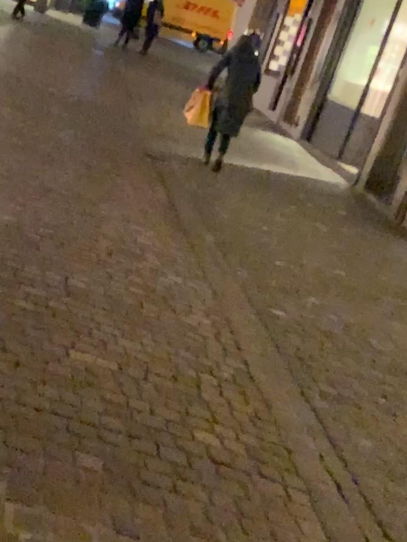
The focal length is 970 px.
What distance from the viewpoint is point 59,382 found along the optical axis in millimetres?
3454

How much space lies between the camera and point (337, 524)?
3.19 meters

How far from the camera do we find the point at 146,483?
2950 mm

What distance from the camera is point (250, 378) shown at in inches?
170

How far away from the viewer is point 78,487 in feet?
9.01
